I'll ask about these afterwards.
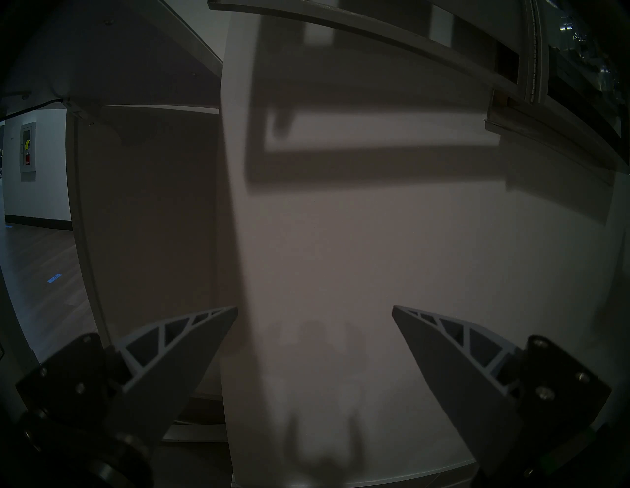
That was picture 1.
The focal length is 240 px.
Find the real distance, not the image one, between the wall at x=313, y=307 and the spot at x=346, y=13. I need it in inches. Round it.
11 inches
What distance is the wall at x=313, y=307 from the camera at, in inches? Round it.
11 inches
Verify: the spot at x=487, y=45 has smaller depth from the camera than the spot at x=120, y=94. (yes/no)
yes
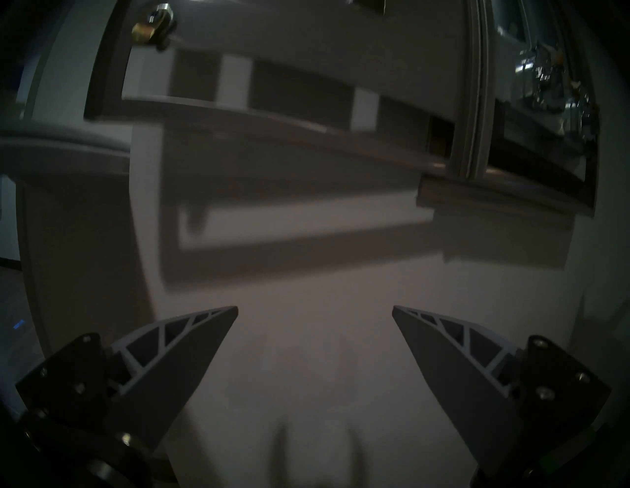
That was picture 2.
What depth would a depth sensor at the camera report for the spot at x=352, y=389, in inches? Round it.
10 inches
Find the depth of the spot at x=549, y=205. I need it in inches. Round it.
10 inches
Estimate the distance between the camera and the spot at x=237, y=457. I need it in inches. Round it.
10 inches
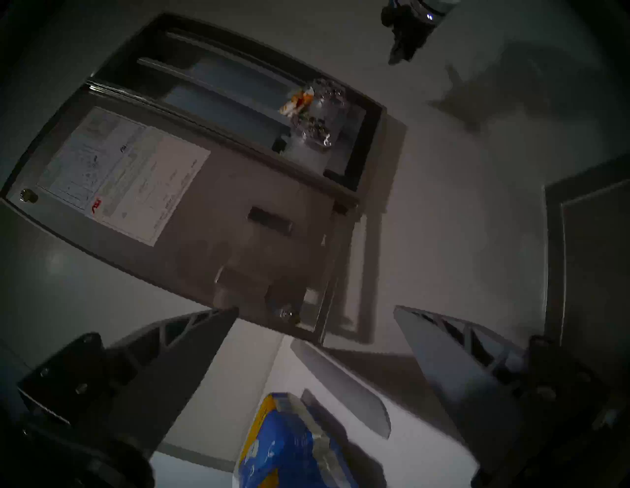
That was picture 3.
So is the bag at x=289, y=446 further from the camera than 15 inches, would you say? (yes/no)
no
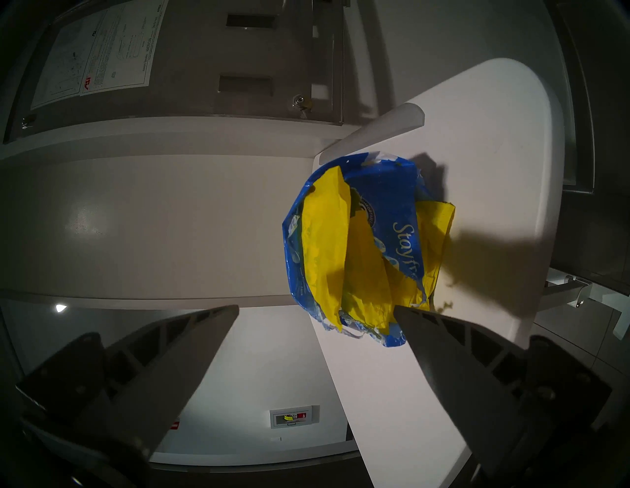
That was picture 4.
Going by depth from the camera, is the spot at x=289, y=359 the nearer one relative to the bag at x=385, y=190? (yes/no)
no
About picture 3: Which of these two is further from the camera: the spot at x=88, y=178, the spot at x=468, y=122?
the spot at x=468, y=122
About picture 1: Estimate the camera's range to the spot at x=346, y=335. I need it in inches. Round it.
11 inches
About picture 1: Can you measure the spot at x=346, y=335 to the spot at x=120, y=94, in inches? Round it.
17 inches
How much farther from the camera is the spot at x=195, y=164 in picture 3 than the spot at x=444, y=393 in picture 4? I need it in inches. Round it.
14 inches
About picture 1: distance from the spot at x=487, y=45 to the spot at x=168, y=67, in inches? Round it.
13 inches
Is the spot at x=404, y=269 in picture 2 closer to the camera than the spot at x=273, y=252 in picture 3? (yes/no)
yes
